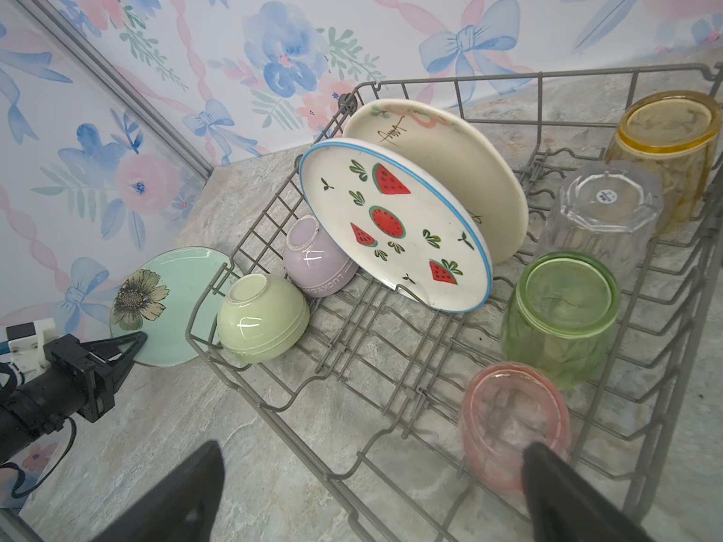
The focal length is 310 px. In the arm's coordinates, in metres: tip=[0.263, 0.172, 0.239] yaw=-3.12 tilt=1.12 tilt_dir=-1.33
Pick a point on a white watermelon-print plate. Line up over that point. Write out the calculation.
White watermelon-print plate: pixel (389, 214)
Where the gripper would land: (478, 490)
Gap right in the image ≈ -0.023 m
Gap up in the image ≈ 0.196 m
Image right, in the arm's axes = (cos(yaw), sin(yaw)) = (cos(-3.12), sin(-3.12)) = (-1.000, -0.022)
Image up, in the arm's axes = (-sin(yaw), cos(yaw)) = (0.022, -1.000)
Move = gap right * image right + gap up * image up = -0.023 * (-1.000, -0.022) + 0.196 * (0.022, -1.000) = (0.027, -0.195) m
Goal = tip + move = (0.263, 0.172) + (0.027, -0.195) = (0.290, -0.023) m
Length of the move = sqrt(0.027^2 + (-0.195)^2) = 0.197 m
Already lined up (within 0.02 m)? 0.197 >= 0.02, so no
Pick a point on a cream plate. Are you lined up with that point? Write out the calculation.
Cream plate: pixel (407, 126)
Where the gripper would land: (478, 490)
Gap right in the image ≈ 0.014 m, ignoring height (the point only appears left of the landing spot because of the viewpoint)
Gap up in the image ≈ 0.234 m
Image right, in the arm's axes = (cos(yaw), sin(yaw)) = (cos(-3.12), sin(-3.12)) = (-1.000, -0.022)
Image up, in the arm's axes = (-sin(yaw), cos(yaw)) = (0.022, -1.000)
Move = gap right * image right + gap up * image up = 0.014 * (-1.000, -0.022) + 0.234 * (0.022, -1.000) = (-0.009, -0.234) m
Goal = tip + move = (0.263, 0.172) + (-0.009, -0.234) = (0.254, -0.062) m
Length of the move = sqrt((-0.009)^2 + (-0.234)^2) = 0.234 m
Lined up (within 0.02 m)? 0.234 >= 0.02, so no
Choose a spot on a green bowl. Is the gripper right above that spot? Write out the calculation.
Green bowl: pixel (264, 311)
Where the gripper would land: (478, 490)
Gap right in the image ≈ -0.196 m
Gap up in the image ≈ 0.167 m
Image right, in the arm's axes = (cos(yaw), sin(yaw)) = (cos(-3.12), sin(-3.12)) = (-1.000, -0.022)
Image up, in the arm's axes = (-sin(yaw), cos(yaw)) = (0.022, -1.000)
Move = gap right * image right + gap up * image up = -0.196 * (-1.000, -0.022) + 0.167 * (0.022, -1.000) = (0.200, -0.163) m
Goal = tip + move = (0.263, 0.172) + (0.200, -0.163) = (0.463, 0.009) m
Length of the move = sqrt(0.200^2 + (-0.163)^2) = 0.258 m
Lined up (within 0.02 m)? 0.258 >= 0.02, so no
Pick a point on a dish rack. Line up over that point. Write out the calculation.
Dish rack: pixel (357, 399)
Where the gripper would land: (478, 490)
Gap right in the image ≈ -0.114 m
Gap up in the image ≈ 0.083 m
Image right, in the arm's axes = (cos(yaw), sin(yaw)) = (cos(-3.12), sin(-3.12)) = (-1.000, -0.022)
Image up, in the arm's axes = (-sin(yaw), cos(yaw)) = (0.022, -1.000)
Move = gap right * image right + gap up * image up = -0.114 * (-1.000, -0.022) + 0.083 * (0.022, -1.000) = (0.116, -0.080) m
Goal = tip + move = (0.263, 0.172) + (0.116, -0.080) = (0.379, 0.092) m
Length of the move = sqrt(0.116^2 + (-0.080)^2) = 0.141 m
Already lined up (within 0.02 m)? 0.141 >= 0.02, so no
